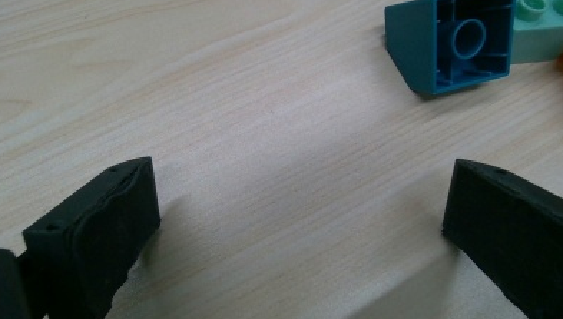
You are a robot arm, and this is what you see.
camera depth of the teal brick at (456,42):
11 cm.
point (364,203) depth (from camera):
10 cm.
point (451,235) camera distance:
9 cm.
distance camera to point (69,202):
6 cm.
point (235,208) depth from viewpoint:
10 cm.
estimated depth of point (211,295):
9 cm.
